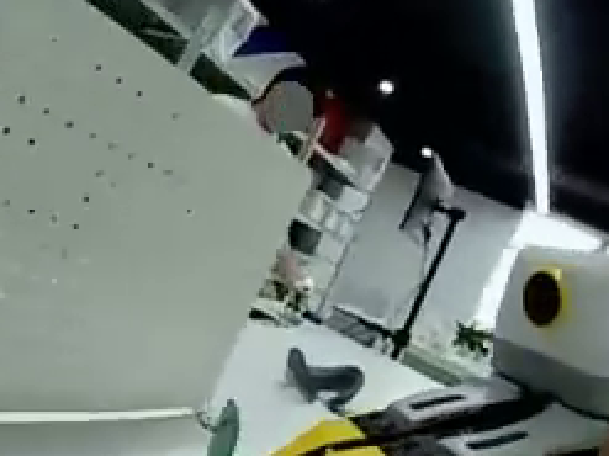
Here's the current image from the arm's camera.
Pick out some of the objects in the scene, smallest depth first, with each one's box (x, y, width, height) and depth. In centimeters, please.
- dark gray curved object: [286, 348, 79, 66], 108.2 cm
- green plant: [454, 323, 39, 34], 413.5 cm

